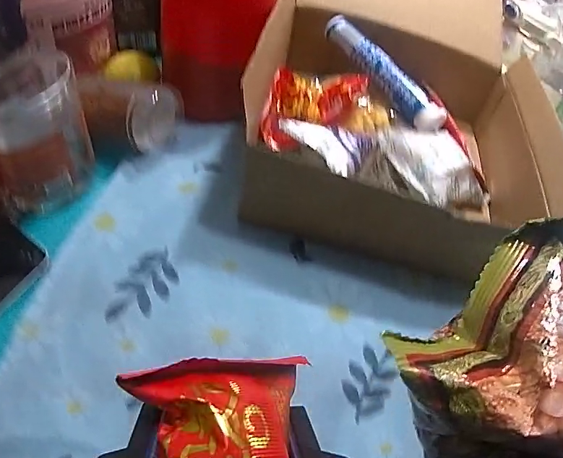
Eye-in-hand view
Question: I need to know which is nearer the camera, the cereal packet at (509, 370) or the open cardboard box at (373, 206).
Answer: cereal packet

Question: Compute the depth of the red tin at (215, 29) in camera coordinates. In centimetres, please. Leave out the unit.
Answer: 33.5

Question: Less than 24 cm from the camera: is that where the blue daisy tablecloth at (192, 302) is?
Answer: No.

Question: Given 40 cm, is point (324, 348) nearer the camera than that?
Answer: Yes.

Question: How far off is point (444, 450) from whoever took this picture, in centimetres? Leave out the unit.
Answer: 10.0

